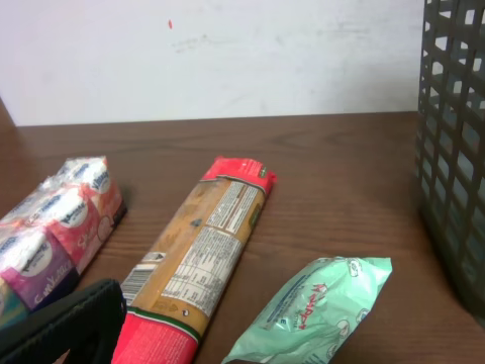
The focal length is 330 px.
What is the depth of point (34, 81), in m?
0.593
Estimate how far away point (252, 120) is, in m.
0.604
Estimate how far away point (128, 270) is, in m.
0.323
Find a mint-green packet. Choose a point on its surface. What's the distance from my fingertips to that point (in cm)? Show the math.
Where the fingertips would meet: at (277, 298), depth ≈ 9.5 cm
Mint-green packet: at (317, 308), depth ≈ 22.4 cm
Forward = object depth - fingertip depth = 22.4 - 9.5 = 12.9 cm
Right of the fingertips ≈ 2.6 cm
Down from the fingertips ≈ 5.3 cm
Total distance = √(forward² + right² + down²) = √(12.9² + 2.6² + 5.3²) = 14.2 cm
